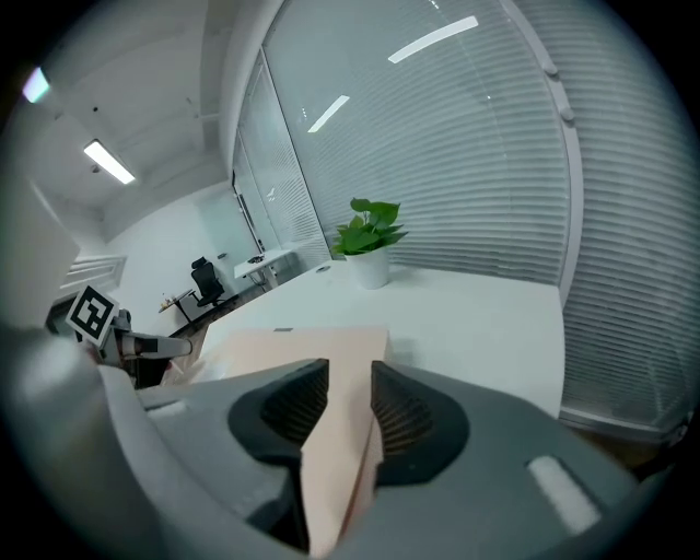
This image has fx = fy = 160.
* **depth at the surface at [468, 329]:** 0.200m
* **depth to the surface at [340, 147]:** 0.585m
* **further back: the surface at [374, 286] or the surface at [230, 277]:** The surface at [230, 277]
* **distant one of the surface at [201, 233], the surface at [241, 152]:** The surface at [201, 233]
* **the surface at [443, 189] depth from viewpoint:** 0.409m
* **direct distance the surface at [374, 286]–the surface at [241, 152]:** 2.449m
